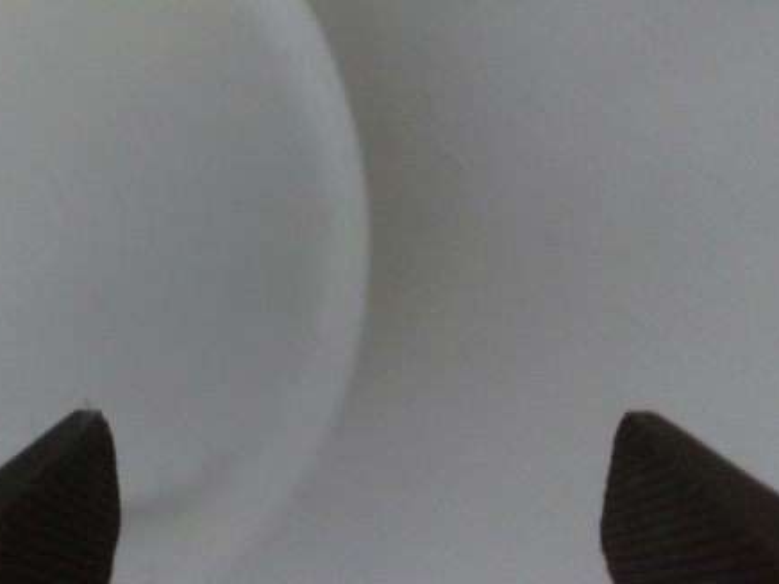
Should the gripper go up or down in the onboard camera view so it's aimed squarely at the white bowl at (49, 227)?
Up

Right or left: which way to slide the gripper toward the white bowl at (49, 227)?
Left

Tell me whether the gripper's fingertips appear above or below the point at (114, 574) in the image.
Above

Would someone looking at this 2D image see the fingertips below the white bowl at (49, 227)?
Yes

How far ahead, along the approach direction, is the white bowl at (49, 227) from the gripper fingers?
8.5 cm

